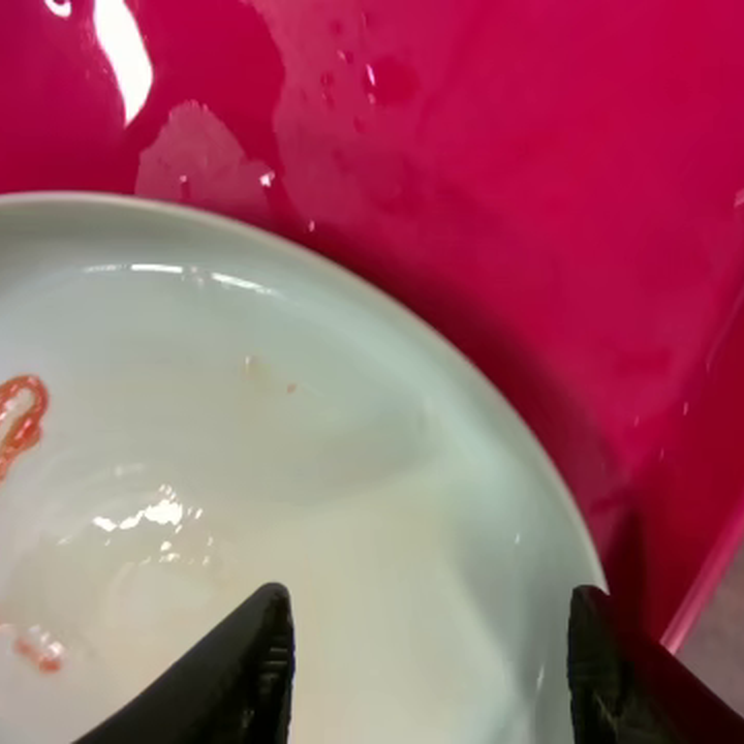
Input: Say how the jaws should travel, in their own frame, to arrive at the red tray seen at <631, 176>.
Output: right by 3.4 cm, then up by 5.4 cm, then forward by 4.7 cm
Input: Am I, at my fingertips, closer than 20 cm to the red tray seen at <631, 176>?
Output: yes
